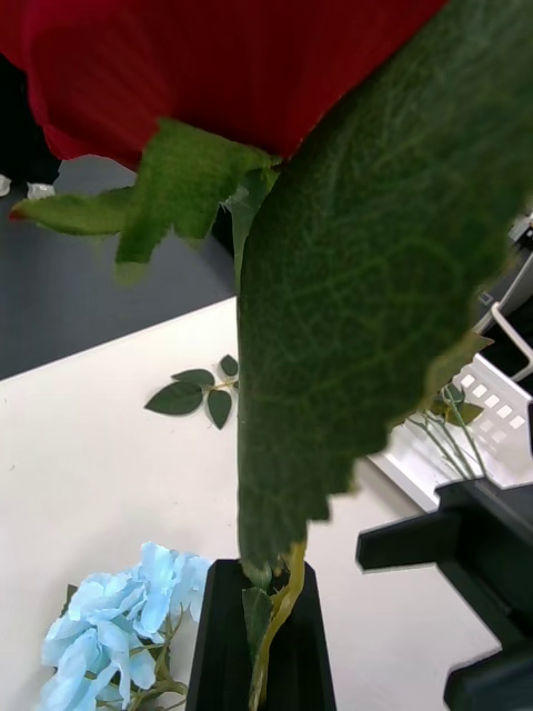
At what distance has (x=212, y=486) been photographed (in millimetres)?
494

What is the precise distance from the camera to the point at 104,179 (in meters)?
2.30

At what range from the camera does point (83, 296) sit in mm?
1681

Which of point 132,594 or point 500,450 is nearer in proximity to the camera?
point 132,594

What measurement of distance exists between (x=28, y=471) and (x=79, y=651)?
7.54 inches

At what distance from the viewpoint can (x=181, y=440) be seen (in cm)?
51.7

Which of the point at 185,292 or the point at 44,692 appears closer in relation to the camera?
the point at 44,692

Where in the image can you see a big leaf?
(365, 277)

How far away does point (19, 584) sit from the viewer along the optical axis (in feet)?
1.18

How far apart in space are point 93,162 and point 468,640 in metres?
2.60

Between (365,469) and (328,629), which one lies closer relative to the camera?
(328,629)

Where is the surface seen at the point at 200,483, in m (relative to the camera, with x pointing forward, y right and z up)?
(0.489, -0.071, -0.144)

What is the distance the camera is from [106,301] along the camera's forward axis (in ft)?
5.61

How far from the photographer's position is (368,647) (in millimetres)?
439

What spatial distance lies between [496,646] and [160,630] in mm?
405

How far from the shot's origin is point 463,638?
0.49 meters

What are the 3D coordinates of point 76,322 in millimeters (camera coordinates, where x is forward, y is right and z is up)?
(1579, -683, 120)

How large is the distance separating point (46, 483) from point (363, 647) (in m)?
0.36
